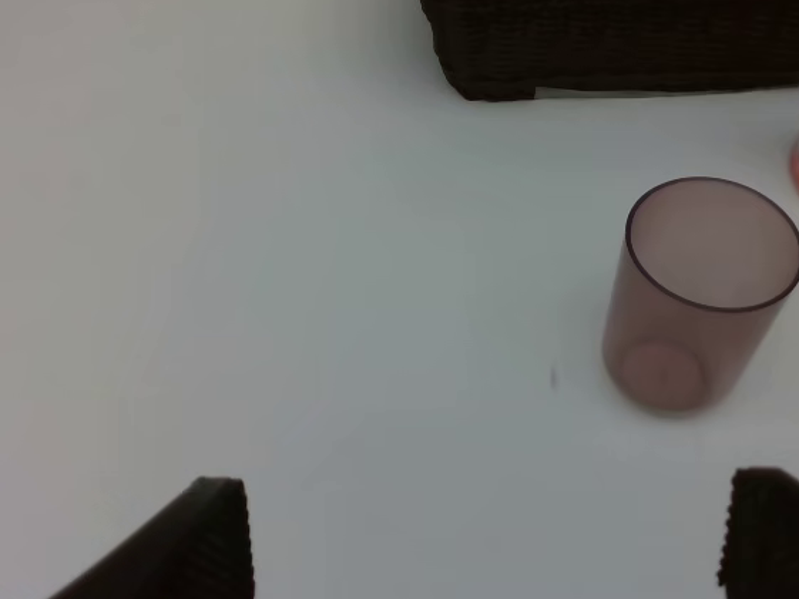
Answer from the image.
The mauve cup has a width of 2.5 inches.
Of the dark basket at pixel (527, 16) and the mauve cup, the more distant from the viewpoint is the dark basket.
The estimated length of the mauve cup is 4.1 inches.
